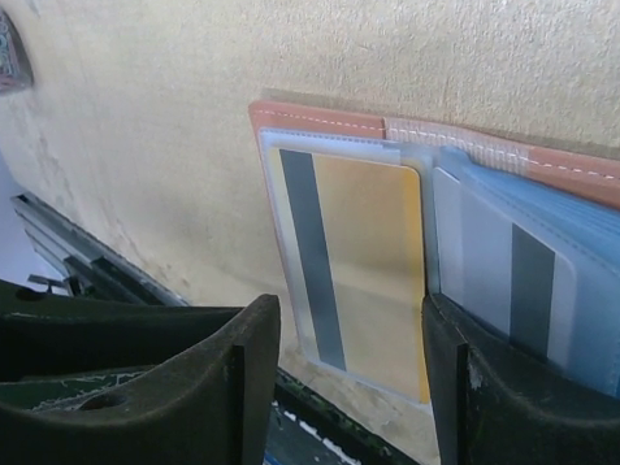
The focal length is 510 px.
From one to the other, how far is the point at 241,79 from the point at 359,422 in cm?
14.9

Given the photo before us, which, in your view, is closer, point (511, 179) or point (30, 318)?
point (511, 179)

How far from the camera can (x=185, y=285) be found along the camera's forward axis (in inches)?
12.66

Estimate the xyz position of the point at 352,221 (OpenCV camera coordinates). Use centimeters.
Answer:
(1.3, -0.3, 14.9)

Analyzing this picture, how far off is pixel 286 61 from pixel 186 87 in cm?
7.0

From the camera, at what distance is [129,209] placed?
1.126 feet

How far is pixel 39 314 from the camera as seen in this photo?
0.17 m

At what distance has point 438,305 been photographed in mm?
129

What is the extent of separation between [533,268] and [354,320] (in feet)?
0.26

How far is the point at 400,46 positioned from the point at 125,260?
335 mm

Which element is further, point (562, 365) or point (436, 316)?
point (436, 316)

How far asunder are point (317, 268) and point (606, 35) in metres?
0.11

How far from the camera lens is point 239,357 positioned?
9.9cm

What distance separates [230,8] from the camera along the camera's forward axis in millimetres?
169

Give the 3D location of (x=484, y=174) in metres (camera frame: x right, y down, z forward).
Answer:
(0.038, -0.013, 0.110)

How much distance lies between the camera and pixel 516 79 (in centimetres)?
10.3

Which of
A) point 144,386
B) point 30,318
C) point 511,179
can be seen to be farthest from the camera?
point 30,318

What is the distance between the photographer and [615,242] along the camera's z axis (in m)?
0.08

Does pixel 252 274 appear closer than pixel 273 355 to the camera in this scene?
No

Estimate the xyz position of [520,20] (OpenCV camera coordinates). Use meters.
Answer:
(0.041, -0.042, 0.098)

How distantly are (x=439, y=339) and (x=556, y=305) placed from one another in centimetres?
3.1

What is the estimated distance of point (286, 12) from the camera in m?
0.15

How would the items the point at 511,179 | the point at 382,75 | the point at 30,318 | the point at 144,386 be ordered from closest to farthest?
1. the point at 144,386
2. the point at 511,179
3. the point at 382,75
4. the point at 30,318
